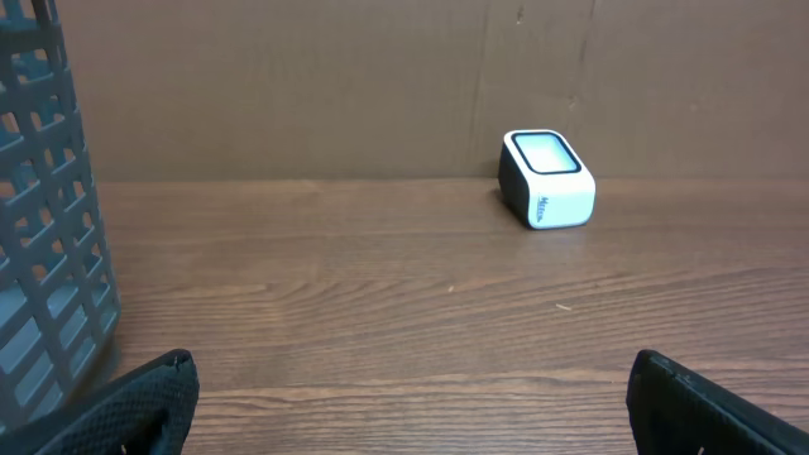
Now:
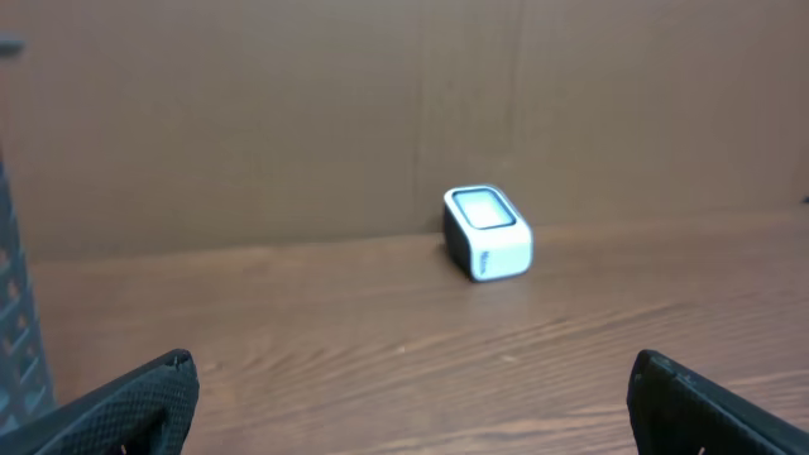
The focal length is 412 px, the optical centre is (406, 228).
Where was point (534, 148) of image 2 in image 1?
[606, 91]
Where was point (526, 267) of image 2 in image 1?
[587, 218]
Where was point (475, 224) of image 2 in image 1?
[536, 168]
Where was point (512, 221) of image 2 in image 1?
[576, 168]
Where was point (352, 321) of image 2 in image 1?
[400, 257]
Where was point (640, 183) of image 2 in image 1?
[723, 138]
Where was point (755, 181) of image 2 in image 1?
out of view
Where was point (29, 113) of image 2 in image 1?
[92, 28]
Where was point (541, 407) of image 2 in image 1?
[597, 358]
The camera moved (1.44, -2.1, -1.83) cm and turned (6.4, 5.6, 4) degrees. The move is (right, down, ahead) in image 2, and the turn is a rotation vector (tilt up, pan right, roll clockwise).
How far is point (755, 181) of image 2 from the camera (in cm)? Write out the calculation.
Match in image 1: out of view, so can't triangulate
Depth by eye ≈ 76.7 cm
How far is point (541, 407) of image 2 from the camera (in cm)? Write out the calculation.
Match in image 1: (597, 358)
Lens distortion: small
Corrected for the turn = (597, 358) rotated by (-6.4, -5.6, -4) degrees = (567, 392)
Parallax in x = 567 - 541 = 26 px
Pixels from centre = 567 - 406 = 161 px
Depth = (focal length × move right - pixels from centre × move ahead) / parallax = (412 × 1.44 - 161 × (-1.83)) / 26 = (593.28 - (-294.63)) / 26 = 887.91 / 26 = 34.2 cm
